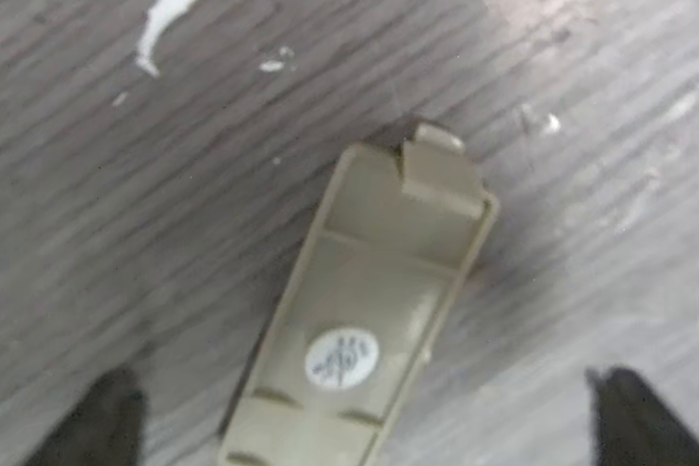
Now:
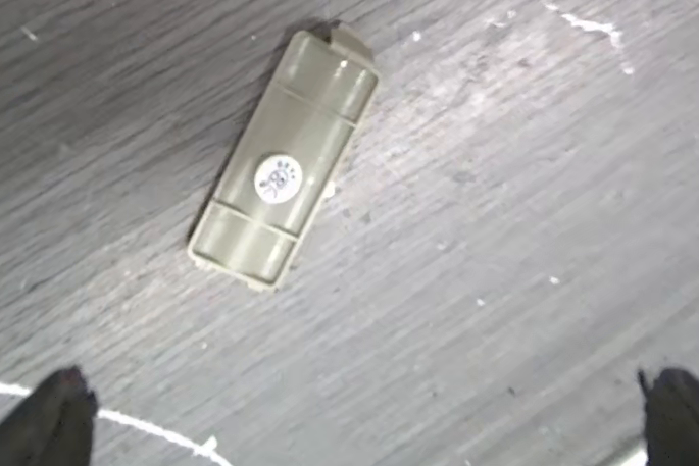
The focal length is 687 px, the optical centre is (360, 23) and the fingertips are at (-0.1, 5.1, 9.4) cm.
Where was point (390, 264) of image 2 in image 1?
[528, 434]
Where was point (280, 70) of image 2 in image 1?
[325, 207]
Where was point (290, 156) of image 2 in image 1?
[356, 327]
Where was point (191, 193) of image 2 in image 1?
[217, 378]
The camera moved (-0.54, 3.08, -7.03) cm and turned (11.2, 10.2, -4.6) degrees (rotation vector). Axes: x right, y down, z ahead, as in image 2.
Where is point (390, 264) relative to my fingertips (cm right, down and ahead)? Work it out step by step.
Match in image 1: (528, 434)
Lens distortion: small
Without the rotation = (528, 434) rotated by (-11.2, -10.2, 4.6) degrees = (375, 639)
Shift in y = 639 - 264 = 375 px
Pixels from centre = 639 - 23 = 616 px
Depth = (focal length * move down - pixels from centre * move ahead) / shift = (687 * 3.08 - 616 * (-7.03)) / 375 = (2115.96 - (-4330.48)) / 375 = 6446.44 / 375 = 17.2 cm
Right of the camera: about 0.8 cm
Down from the camera: about 5.7 cm
From the fingertips = (right, down, depth) - fingertips = (0.8, 5.7, 17.2) - (-0.1, 5.1, 9.4) = (0.9, 0.6, 7.8) cm
If I closed now, would that point be between the fingertips? no
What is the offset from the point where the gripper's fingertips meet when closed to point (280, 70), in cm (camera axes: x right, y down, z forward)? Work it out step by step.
Match in image 1: (325, 207)
Lens distortion: small
Without the rotation = (325, 207) rotated by (-11.2, -10.2, 4.6) degrees = (170, 360)
Shift in y = 360 - 70 = 290 px
Pixels from centre = 360 - 23 = 337 px
Depth = (focal length * move down - pixels from centre * move ahead) / shift = (687 * 3.08 - 337 * (-7.03)) / 290 = (2115.96 - (-2369.11)) / 290 = 4485.07 / 290 = 15.5 cm
Right of the camera = (x - centre x) * depth / focal length = (280 - 360) * 15.5 / 687 = -1.8 cm
Down from the camera = (y - centre y) * depth / focal length = (70 - 23) * 15.5 / 687 = 1.1 cm
From the fingertips = (right, down, depth) - fingertips = (-1.8, 1.1, 15.5) - (-0.1, 5.1, 9.4) = (-1.7, -4.0, 6.1) cm
If I closed now, would that point be between the fingertips? no
